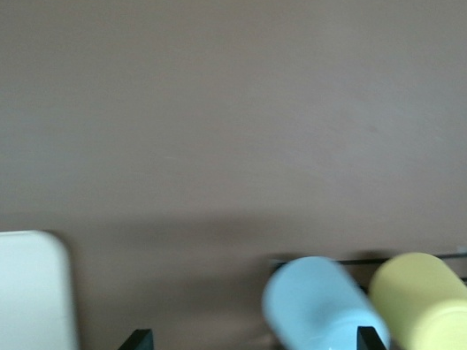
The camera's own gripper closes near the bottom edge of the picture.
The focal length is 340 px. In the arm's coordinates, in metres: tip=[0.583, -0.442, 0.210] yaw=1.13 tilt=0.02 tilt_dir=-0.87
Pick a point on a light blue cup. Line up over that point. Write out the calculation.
Light blue cup: pixel (316, 307)
Where the gripper would land: (271, 240)
Error right in the picture ≈ 0.036 m
Error up in the picture ≈ -0.017 m
Picture right, in the arm's axes = (cos(yaw), sin(yaw)) = (cos(1.13), sin(1.13)) = (0.427, 0.904)
Picture up, in the arm's axes = (-sin(yaw), cos(yaw)) = (-0.904, 0.427)
Move = error right × picture right + error up × picture up = 0.036 × (0.427, 0.904) + (-0.017) × (-0.904, 0.427) = (0.031, 0.025) m
Goal = tip + move = (0.583, -0.442) + (0.031, 0.025) = (0.614, -0.417) m
Distance to move = √(0.031² + 0.025²) = 0.040 m
Lined up before the move (within 0.02 m)? 0.040 ≥ 0.02, so no
